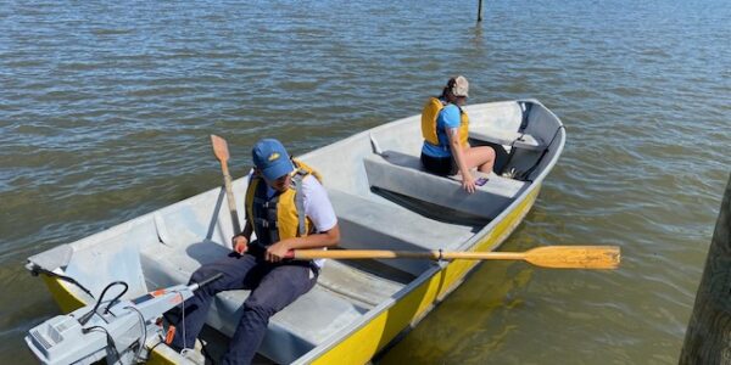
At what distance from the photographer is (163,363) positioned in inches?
151

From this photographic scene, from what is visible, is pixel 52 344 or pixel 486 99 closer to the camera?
pixel 52 344

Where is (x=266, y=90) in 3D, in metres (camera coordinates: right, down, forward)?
(-2.15, -1.99, 12.03)

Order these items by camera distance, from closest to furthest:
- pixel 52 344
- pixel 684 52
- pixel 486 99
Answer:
pixel 52 344
pixel 486 99
pixel 684 52

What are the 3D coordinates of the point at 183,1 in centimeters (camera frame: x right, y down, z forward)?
(-661, -657, 2016)

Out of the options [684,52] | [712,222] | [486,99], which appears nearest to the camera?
[712,222]

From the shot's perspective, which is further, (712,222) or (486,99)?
(486,99)

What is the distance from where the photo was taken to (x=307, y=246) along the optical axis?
4.49 m

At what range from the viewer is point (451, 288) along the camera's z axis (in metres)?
6.03

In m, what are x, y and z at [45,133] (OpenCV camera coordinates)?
(-5.41, -0.84, 9.40)

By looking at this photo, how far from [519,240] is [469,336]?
7.11ft

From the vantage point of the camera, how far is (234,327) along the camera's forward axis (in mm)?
4559

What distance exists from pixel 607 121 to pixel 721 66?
6.35 m

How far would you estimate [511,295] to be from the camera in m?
6.32

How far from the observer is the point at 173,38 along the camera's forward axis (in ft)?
49.9

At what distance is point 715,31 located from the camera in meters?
19.2

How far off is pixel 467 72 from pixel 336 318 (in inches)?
444

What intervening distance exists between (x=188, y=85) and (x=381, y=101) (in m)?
4.18

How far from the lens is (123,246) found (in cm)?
499

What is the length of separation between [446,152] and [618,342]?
2.84 meters

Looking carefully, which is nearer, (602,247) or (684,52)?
(602,247)

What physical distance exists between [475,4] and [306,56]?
12539mm

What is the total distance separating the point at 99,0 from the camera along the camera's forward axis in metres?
19.1
